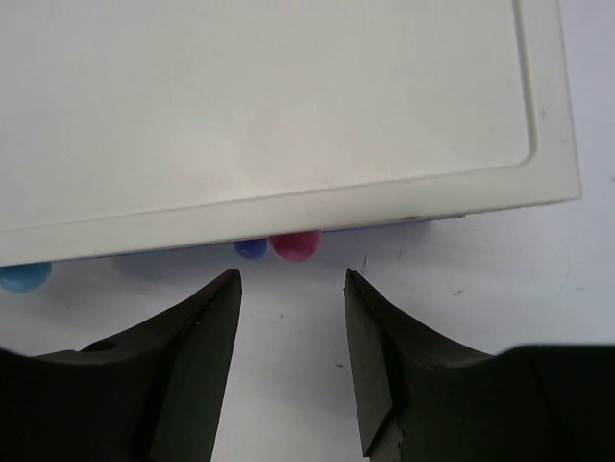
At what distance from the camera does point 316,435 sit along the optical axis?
25.8 centimetres

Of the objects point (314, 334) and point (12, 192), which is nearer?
point (12, 192)

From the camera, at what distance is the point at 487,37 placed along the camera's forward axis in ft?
0.305

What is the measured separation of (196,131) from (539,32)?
90 mm

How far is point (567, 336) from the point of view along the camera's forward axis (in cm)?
24.2

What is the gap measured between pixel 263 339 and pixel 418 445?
0.684 feet

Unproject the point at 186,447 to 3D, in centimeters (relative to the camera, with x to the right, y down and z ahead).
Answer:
(-2.8, 4.8, 8.6)

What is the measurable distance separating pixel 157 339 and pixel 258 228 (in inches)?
1.43

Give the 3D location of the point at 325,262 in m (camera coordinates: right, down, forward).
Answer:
(0.012, 0.017, 0.257)

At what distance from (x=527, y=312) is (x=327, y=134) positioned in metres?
0.215

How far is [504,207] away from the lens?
3.64 inches

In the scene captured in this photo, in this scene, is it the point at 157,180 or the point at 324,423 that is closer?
the point at 157,180

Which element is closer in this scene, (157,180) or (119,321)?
(157,180)

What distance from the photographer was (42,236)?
0.105 m

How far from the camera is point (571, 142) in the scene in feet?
0.296

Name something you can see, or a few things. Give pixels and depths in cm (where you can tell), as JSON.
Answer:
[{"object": "pink knob", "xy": [295, 244], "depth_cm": 16.3}, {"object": "blue knob", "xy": [252, 248]}]

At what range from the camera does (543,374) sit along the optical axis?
32 mm

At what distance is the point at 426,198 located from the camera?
9.5 cm
